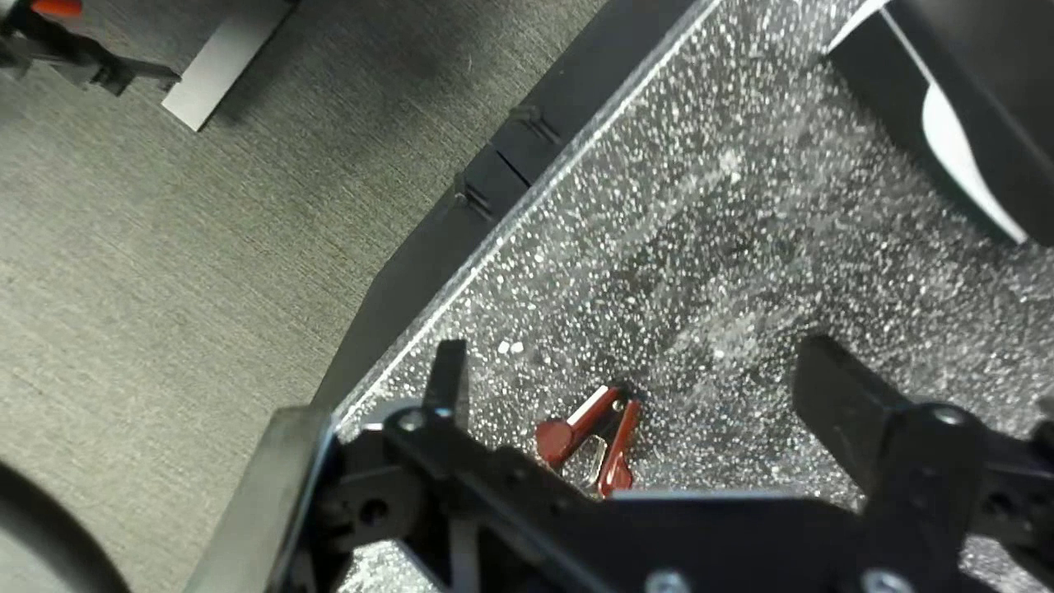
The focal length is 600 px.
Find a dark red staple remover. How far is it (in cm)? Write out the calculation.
Location: (605, 417)
Opposite edges: (535, 431), (628, 442)
Size in the image = √((628 - 535)² + (442 - 431)²) = 94 px
True size ≈ 5.0 cm
Depth = focal length × true size / size in the image = 600 × 5.0 / 94 = 31.9 cm
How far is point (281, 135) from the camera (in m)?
1.080
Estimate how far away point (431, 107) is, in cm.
110.1
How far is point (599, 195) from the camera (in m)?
0.299
